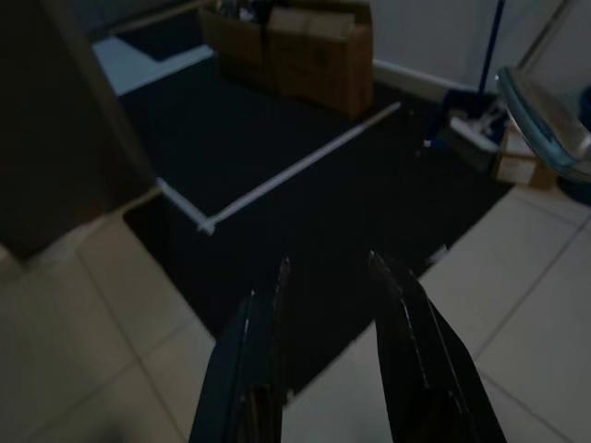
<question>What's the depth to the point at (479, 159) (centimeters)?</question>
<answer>Estimated at 122 cm.</answer>
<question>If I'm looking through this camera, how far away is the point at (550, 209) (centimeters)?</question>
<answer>Roughly 107 cm.</answer>
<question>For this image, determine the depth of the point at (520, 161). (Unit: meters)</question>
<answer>It's roughly 1.10 m from the lens.</answer>
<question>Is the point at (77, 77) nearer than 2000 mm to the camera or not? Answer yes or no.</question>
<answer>yes</answer>
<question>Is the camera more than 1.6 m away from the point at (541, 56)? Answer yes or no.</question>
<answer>no</answer>
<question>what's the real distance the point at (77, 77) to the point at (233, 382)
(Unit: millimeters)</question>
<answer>I'd say 1194 mm.</answer>
